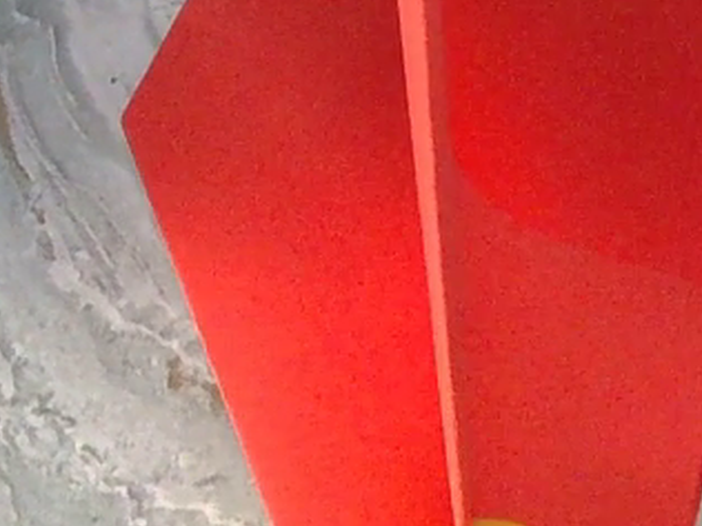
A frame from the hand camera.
Is the gap between the camera and the red paper at (612, 43) smaller than 19 cm? (yes/no) Yes
ok so the spot at pixel (38, 280) and the spot at pixel (332, 458), which one is further away from the camera in this shot
Tell me briefly. The spot at pixel (38, 280), I'd say.
distance from camera to the spot at pixel (405, 236) (cm)? Tell me briefly. About 12.5 cm from the camera.
How far away from the viewer does the spot at pixel (400, 360) sit (cm)? Tell me briefly. Depth: 11.9 cm.
How far back from the lens is the spot at pixel (363, 198) (cm)? Tell me briefly. Close to 12.9 cm.
Q: distance between the red paper at (612, 43) and the spot at pixel (1, 491) (cm)? Answer in a sentence. It comes to 10.9 cm.
